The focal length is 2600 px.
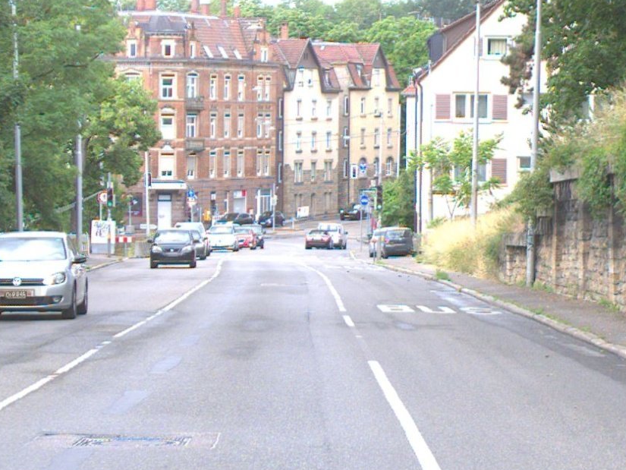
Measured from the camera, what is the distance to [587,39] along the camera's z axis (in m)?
61.5

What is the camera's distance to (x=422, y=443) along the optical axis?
59.1 feet

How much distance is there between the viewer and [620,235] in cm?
4994

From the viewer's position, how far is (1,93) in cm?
6885

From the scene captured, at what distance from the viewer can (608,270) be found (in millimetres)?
51035

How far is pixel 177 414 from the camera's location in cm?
2054

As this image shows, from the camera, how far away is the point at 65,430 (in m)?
18.9

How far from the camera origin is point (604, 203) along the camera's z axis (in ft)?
167

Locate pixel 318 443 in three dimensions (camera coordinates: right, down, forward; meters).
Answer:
(0.03, 1.42, 17.85)

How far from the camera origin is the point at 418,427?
63.9ft
